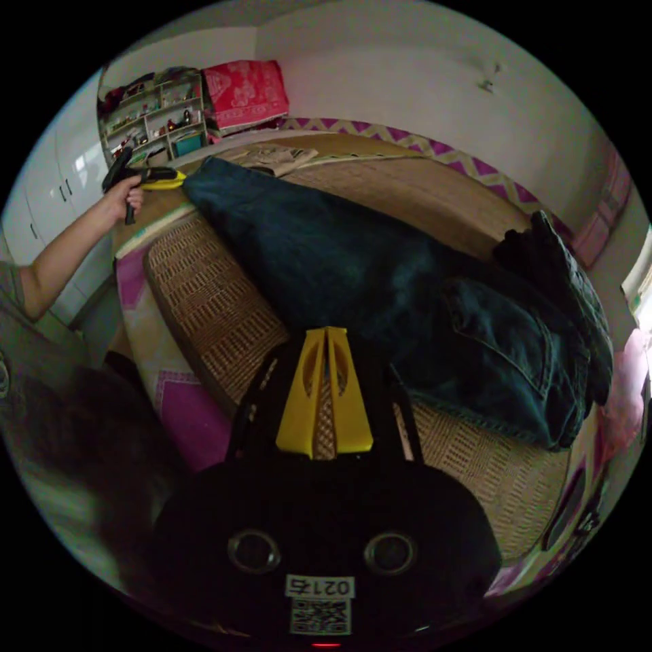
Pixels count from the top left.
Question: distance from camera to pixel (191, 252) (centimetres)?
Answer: 33.5 cm

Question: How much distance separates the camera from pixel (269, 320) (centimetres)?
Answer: 27.1 cm

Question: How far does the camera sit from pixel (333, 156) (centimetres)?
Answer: 72.8 cm

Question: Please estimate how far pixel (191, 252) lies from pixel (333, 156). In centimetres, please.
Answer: 86.4 cm

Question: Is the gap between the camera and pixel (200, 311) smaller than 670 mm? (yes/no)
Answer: yes

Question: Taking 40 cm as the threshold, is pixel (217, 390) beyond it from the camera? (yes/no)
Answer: no

